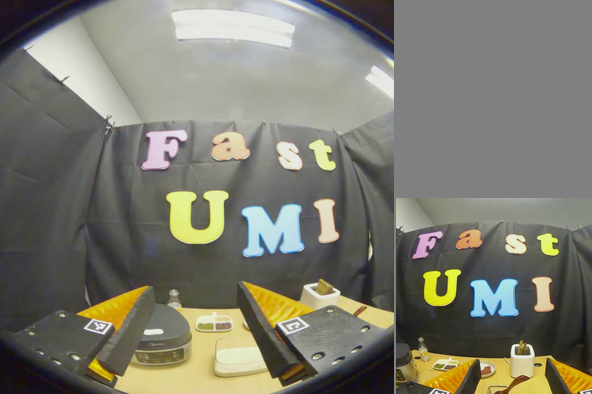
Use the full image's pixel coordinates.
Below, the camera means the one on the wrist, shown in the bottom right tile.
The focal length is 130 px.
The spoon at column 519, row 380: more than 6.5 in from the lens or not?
yes

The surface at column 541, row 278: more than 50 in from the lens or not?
no

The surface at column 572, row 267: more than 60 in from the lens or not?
no

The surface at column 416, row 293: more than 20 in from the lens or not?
yes

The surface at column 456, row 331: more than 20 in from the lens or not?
yes

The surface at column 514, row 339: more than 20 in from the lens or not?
yes

